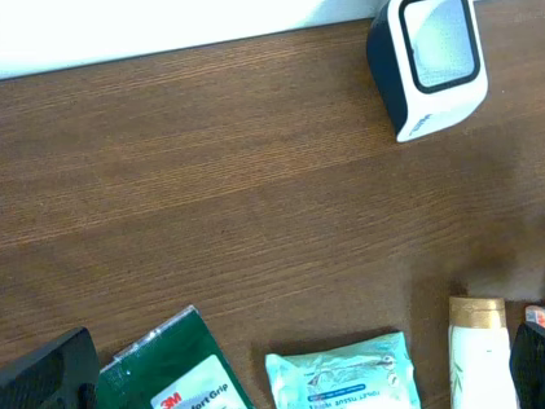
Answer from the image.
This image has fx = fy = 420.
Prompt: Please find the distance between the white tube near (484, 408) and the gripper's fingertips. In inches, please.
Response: ~13.2 inches

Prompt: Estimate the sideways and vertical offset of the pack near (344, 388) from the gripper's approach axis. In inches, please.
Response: 1.2 inches to the right and 8.5 inches down

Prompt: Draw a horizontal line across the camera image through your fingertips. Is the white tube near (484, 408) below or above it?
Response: below

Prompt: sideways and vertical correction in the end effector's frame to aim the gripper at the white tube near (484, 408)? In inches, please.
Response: 6.0 inches to the right and 9.6 inches down

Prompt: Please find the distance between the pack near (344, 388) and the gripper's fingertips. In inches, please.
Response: ~10.8 inches

